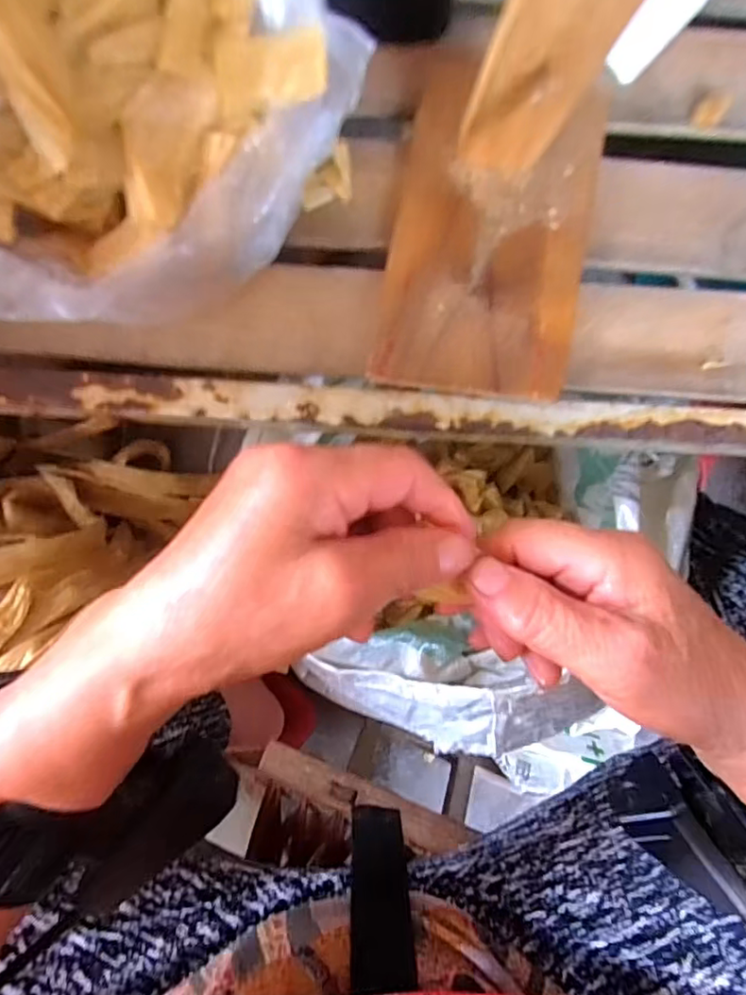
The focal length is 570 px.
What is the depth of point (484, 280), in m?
0.296
